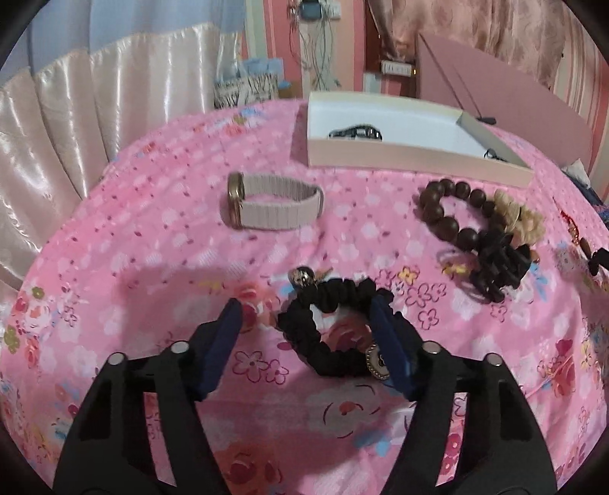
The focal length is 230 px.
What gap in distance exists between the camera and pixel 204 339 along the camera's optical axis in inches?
2.99

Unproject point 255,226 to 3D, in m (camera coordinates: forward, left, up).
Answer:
(0.172, 0.036, 0.013)

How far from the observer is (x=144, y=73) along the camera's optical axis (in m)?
0.313

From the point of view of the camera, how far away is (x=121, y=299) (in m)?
0.133

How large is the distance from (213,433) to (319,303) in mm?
94

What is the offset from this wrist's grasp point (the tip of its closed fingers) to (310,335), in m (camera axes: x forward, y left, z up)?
(-0.018, -0.003, -0.011)

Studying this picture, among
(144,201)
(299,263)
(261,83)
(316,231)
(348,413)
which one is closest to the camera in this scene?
(348,413)

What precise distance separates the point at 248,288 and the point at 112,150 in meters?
0.453

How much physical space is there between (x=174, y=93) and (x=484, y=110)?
4.306 ft

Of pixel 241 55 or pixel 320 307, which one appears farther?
pixel 241 55

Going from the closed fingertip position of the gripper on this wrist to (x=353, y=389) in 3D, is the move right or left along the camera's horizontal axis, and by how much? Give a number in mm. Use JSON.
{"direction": "right", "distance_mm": 25}

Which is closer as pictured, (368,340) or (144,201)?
(368,340)

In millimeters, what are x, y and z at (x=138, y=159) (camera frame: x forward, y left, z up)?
(280, 256, 129)

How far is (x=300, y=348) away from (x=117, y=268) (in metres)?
0.156

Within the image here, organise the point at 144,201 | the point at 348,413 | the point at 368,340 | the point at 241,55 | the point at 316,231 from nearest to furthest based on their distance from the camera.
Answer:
the point at 348,413 < the point at 368,340 < the point at 316,231 < the point at 144,201 < the point at 241,55

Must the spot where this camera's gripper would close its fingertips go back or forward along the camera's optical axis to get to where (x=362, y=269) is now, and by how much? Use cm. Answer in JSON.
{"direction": "forward", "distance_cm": 2.0}

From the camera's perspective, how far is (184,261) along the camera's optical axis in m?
0.159

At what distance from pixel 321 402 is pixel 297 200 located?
0.155m

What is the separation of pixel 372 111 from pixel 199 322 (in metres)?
0.431

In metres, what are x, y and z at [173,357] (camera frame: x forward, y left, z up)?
(0.064, 0.044, -0.039)

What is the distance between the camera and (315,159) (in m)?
0.233

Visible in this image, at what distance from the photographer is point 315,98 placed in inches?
14.86

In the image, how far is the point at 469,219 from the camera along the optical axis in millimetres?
180

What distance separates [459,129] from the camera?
1.158ft

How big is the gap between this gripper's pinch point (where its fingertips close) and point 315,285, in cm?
1.3

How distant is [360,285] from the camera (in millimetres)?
133

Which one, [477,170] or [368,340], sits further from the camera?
[477,170]
